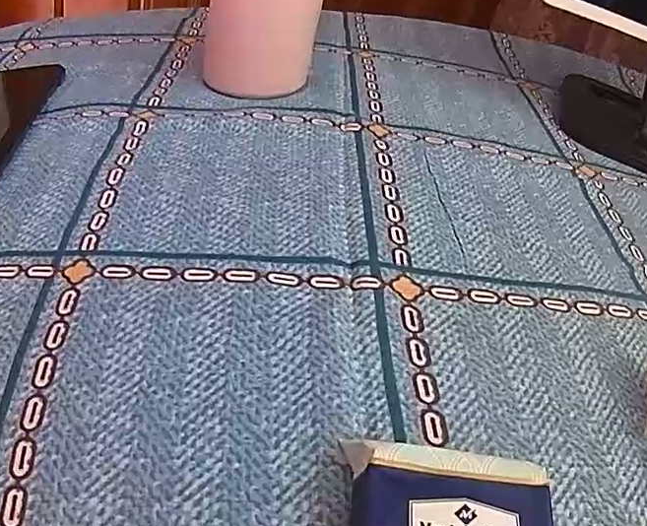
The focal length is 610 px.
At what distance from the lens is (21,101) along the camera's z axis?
1.024ft

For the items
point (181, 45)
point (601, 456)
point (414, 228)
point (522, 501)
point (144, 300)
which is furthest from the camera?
point (181, 45)

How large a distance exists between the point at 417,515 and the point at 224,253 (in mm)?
131

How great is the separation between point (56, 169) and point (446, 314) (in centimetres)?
19.2

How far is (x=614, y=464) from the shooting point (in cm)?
17.5

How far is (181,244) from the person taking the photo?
0.24 meters

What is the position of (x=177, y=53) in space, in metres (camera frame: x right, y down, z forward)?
(-0.102, -0.145, 0.390)

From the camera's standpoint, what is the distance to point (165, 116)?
0.32 metres

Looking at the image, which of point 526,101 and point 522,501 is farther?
point 526,101

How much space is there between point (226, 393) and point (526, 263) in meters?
0.14

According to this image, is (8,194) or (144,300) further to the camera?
(8,194)

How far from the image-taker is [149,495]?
0.15 meters

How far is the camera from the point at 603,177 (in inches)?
13.22

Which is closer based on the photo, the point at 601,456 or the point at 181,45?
the point at 601,456

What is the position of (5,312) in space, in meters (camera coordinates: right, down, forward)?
(-0.117, 0.011, 0.200)

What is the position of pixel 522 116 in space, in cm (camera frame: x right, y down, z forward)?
(12.6, -10.2, 38.2)

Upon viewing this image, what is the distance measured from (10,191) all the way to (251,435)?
6.92 inches

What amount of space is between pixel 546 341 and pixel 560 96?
0.931 ft

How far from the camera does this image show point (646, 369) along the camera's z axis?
0.21m

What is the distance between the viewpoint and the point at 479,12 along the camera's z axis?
0.88 meters

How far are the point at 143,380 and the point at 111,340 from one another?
22 mm

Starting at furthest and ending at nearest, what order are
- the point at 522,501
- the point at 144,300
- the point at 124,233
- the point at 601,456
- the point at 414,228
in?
the point at 414,228 > the point at 124,233 > the point at 144,300 > the point at 601,456 > the point at 522,501

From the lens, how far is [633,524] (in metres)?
0.16
